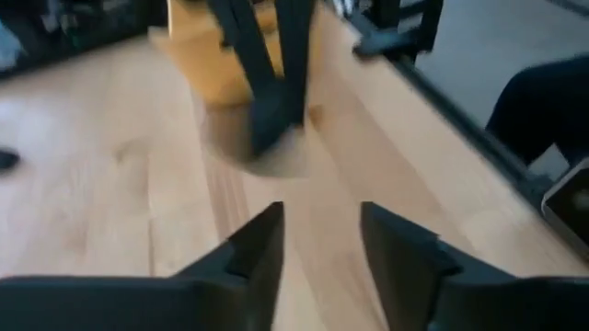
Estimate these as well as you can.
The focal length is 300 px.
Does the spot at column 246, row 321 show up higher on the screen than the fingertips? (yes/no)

no

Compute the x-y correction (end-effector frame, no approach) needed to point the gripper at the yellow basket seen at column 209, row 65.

left 81 mm, up 51 mm

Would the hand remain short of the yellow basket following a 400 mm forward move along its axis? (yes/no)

no

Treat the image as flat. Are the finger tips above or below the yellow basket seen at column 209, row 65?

below

